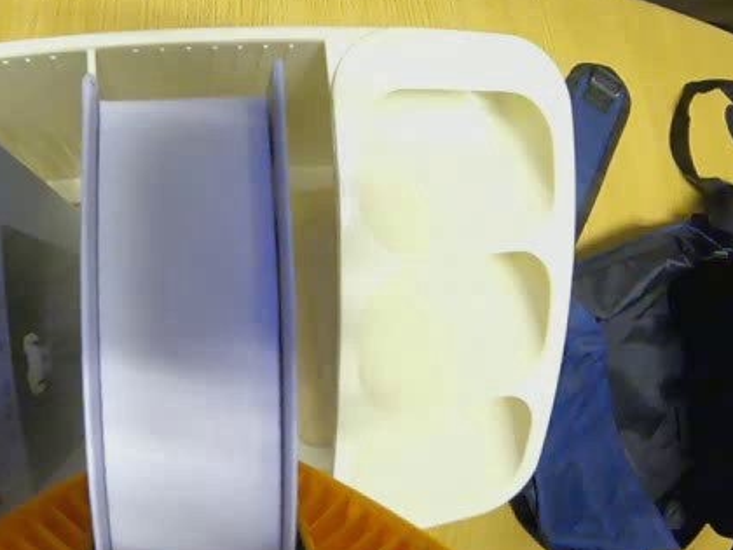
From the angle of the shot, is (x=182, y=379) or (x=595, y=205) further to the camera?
(x=595, y=205)

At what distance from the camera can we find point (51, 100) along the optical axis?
0.169 metres

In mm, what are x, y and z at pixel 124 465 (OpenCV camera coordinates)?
(-45, 44, 97)

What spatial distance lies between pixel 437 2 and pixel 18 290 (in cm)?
40.6

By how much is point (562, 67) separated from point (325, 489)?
44.9 cm

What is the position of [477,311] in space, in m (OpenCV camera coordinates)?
(0.045, 0.017, 0.219)

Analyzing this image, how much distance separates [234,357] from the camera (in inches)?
4.22

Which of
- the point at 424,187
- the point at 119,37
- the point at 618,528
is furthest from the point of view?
the point at 618,528

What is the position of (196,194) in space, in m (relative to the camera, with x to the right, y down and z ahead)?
(-0.035, -0.019, 0.109)

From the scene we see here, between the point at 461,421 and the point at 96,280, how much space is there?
6.85 inches

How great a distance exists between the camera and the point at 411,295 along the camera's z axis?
0.678ft

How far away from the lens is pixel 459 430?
9.02 inches

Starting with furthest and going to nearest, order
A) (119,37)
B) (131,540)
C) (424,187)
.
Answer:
(424,187) > (119,37) > (131,540)

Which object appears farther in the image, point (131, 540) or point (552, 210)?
point (552, 210)

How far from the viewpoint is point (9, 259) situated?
0.140 m

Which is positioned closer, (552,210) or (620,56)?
(552,210)

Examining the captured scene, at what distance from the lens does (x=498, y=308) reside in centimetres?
22.2

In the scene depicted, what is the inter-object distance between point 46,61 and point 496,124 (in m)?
0.167

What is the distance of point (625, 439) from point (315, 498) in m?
0.366

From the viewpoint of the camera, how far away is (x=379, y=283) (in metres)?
0.198

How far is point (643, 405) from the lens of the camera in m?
0.400

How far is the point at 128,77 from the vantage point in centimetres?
16.8
